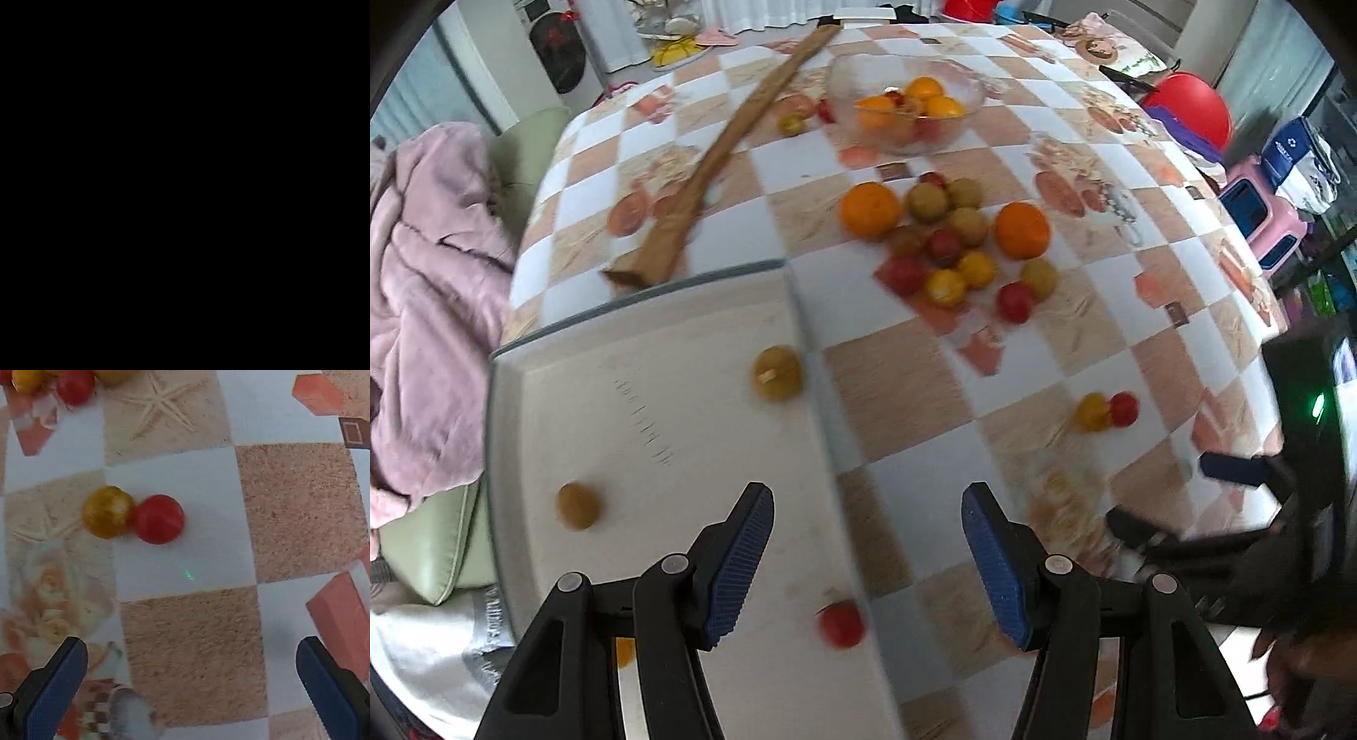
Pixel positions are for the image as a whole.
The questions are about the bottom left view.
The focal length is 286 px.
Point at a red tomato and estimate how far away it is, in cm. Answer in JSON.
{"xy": [159, 518], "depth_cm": 11.3}
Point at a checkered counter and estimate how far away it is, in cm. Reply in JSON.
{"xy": [300, 506], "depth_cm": 12.6}
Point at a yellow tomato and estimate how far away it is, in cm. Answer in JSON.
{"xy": [108, 511], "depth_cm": 11.3}
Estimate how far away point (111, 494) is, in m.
0.114
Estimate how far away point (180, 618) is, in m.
0.127
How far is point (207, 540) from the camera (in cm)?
12.8
